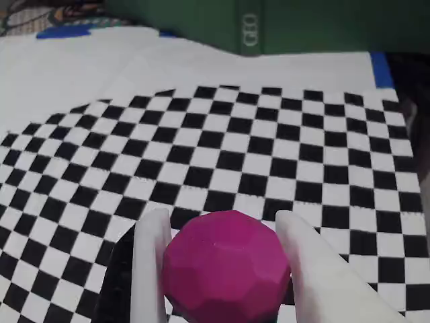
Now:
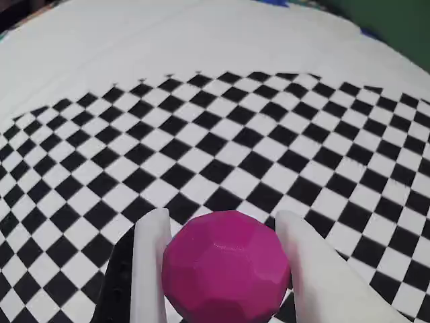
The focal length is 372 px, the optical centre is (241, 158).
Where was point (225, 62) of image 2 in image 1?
[29, 114]
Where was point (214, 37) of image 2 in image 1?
[23, 91]
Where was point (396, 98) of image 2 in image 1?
[191, 95]
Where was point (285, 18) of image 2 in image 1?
[85, 48]
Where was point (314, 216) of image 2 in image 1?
[107, 246]
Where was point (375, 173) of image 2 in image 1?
[165, 184]
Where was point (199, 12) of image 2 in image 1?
[14, 69]
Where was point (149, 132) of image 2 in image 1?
out of view
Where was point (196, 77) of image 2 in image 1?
[7, 137]
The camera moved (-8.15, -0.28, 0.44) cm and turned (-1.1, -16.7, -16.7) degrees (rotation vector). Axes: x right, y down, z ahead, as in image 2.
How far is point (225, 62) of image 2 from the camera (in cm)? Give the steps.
Match in image 1: (29, 114)
Lens distortion: too large to triangulate
Depth ≈ 36.4 cm
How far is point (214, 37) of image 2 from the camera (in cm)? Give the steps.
Match in image 1: (23, 91)
Lens distortion: too large to triangulate
Depth ≈ 40.4 cm
